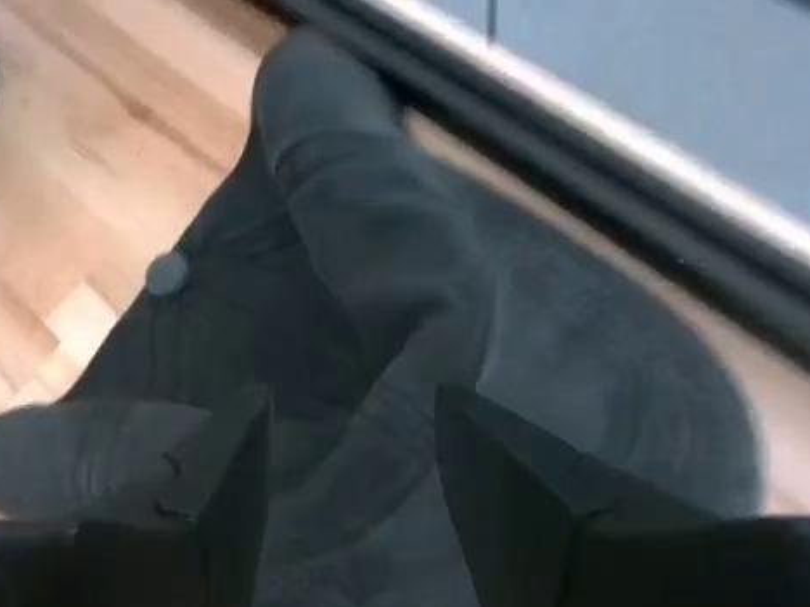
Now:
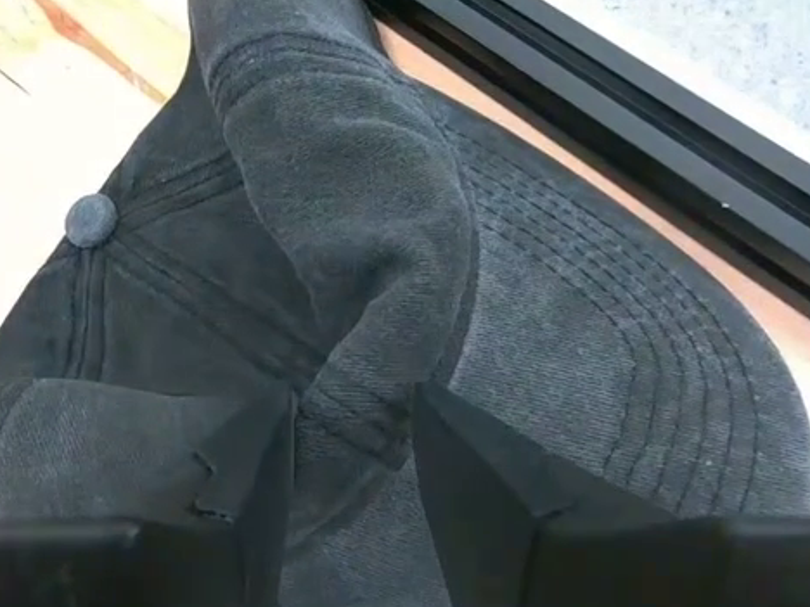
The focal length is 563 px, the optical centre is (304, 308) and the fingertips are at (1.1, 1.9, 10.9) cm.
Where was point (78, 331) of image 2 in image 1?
[163, 365]
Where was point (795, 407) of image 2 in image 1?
[745, 422]
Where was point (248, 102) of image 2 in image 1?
[310, 184]
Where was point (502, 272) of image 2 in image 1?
[514, 311]
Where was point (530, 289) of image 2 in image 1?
[536, 325]
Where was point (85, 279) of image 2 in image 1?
[163, 321]
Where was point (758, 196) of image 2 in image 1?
[715, 252]
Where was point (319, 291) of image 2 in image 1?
[366, 329]
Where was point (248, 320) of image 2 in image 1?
[306, 355]
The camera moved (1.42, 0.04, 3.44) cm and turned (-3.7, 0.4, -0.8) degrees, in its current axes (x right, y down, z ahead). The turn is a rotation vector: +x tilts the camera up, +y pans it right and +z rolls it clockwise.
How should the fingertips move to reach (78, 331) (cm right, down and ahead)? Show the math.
Match in image 1: (163, 365)
Lens distortion: small
Corrected for the turn = (163, 365) rotated by (3.7, -0.4, 0.8) degrees = (159, 327)
Shift in x = 159 - 78 = 81 px
Pixels from centre = 159 - 304 = -145 px
Depth = (focal length × move right - pixels from centre × move ahead) / shift = (563 × 1.42 - (-145) × 3.44) / 81 = (799.46 - (-498.8)) / 81 = 1298.26 / 81 = 16.0 cm
Right of the camera = (x - centre x) × depth / focal length = (78 - 304) × 16.0 / 563 = -6.4 cm
Down from the camera = (y - centre y) × depth / focal length = (331 - 308) × 16.0 / 563 = 0.7 cm
Offset = (right, down, depth) - fingertips = (-6.4, 0.7, 16.0) - (1.1, 1.9, 10.9) = (-7.5, -1.2, 5.1) cm
Is that point where the fingertips would close? no
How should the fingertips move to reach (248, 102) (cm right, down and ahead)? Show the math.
Match in image 1: (310, 184)
Lens distortion: small
Corrected for the turn = (310, 184) rotated by (3.7, -0.4, 0.8) degrees = (308, 145)
Shift in x = 308 - 248 = 60 px
Pixels from centre = 308 - 304 = 4 px
Depth = (focal length × move right - pixels from centre × move ahead) / shift = (563 × 1.42 - 4 × 3.44) / 60 = (799.46 - 13.76) / 60 = 785.7 / 60 = 13.1 cm
Right of the camera = (x - centre x) × depth / focal length = (248 - 304) × 13.1 / 563 = -1.3 cm
Down from the camera = (y - centre y) × depth / focal length = (102 - 308) × 13.1 / 563 = -4.8 cm
Offset = (right, down, depth) - fingertips = (-1.3, -4.8, 13.1) - (1.1, 1.9, 10.9) = (-2.4, -6.7, 2.2) cm
Is that point where the fingertips would close? no
